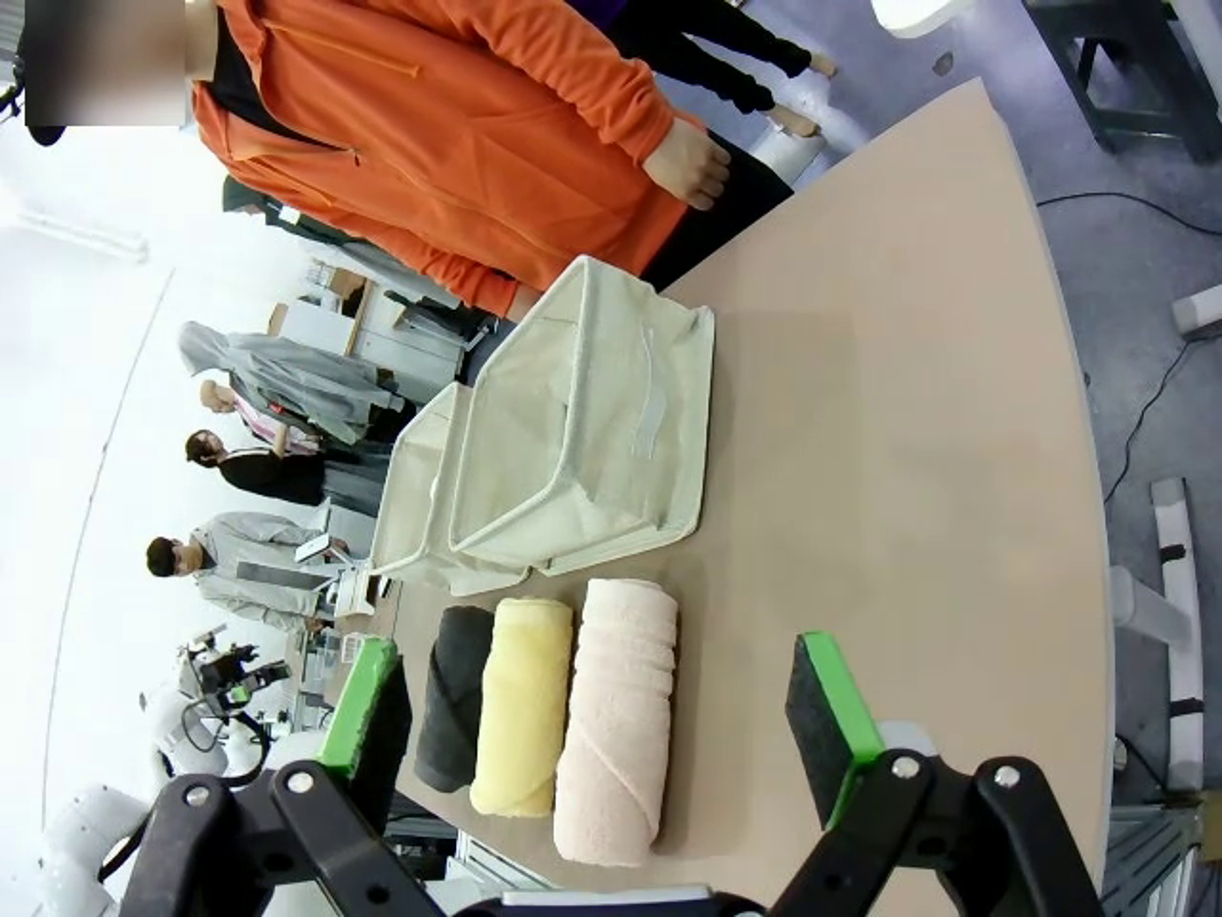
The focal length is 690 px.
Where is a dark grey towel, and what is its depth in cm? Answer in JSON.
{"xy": [464, 639], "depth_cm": 78.6}
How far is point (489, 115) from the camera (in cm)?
70.2
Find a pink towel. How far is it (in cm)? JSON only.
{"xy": [617, 744], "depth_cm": 46.7}
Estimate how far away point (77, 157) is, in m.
3.431
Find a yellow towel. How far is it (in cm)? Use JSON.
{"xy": [531, 631], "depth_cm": 63.9}
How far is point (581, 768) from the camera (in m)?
0.469
